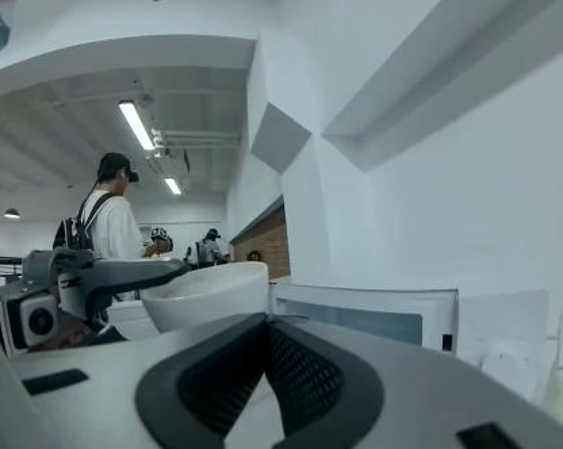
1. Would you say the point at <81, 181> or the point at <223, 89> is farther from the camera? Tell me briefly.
That's the point at <81, 181>.
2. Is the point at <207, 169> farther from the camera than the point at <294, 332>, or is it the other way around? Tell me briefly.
The point at <207, 169> is deeper.
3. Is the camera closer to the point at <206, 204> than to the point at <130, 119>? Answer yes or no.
no
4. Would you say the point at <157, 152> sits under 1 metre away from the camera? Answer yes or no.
no
